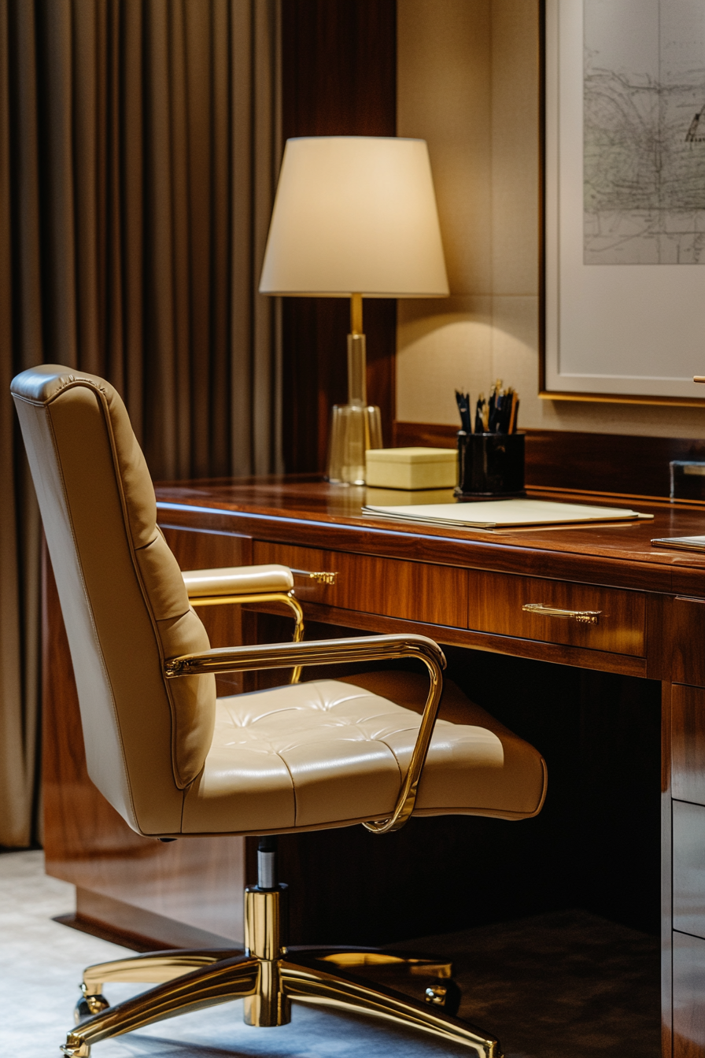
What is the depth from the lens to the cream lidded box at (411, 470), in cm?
450.9
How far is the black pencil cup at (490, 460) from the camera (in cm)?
424.6
